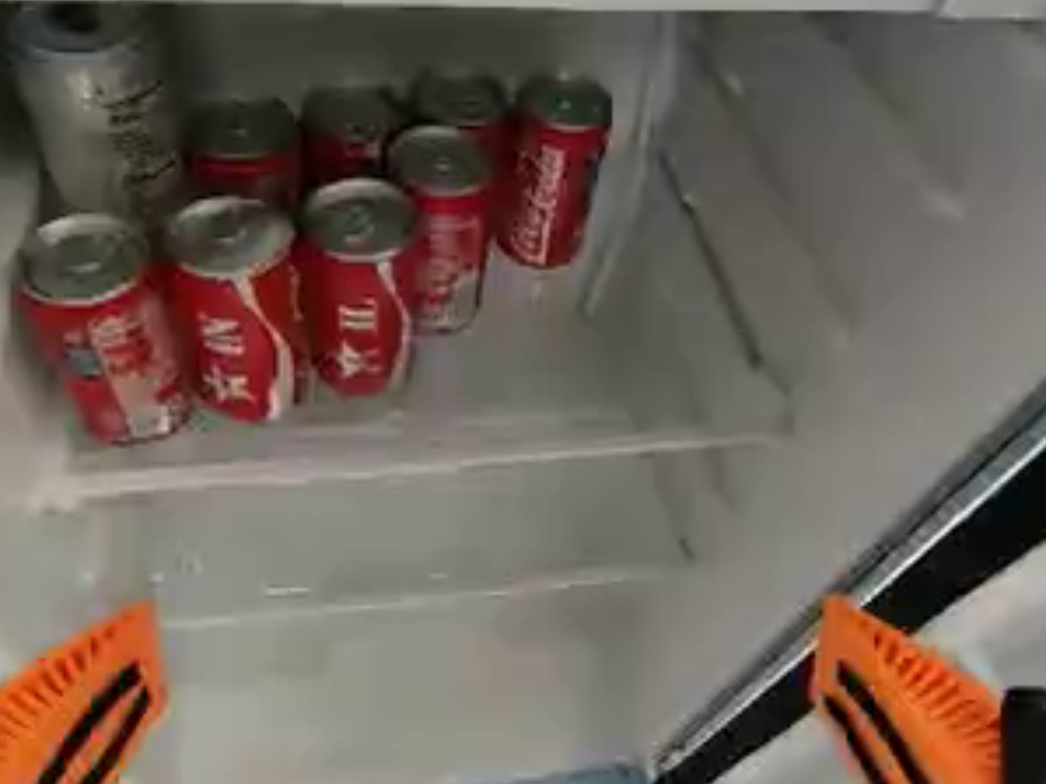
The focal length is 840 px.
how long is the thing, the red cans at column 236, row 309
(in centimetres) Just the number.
10.9
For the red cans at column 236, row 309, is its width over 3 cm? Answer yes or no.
yes
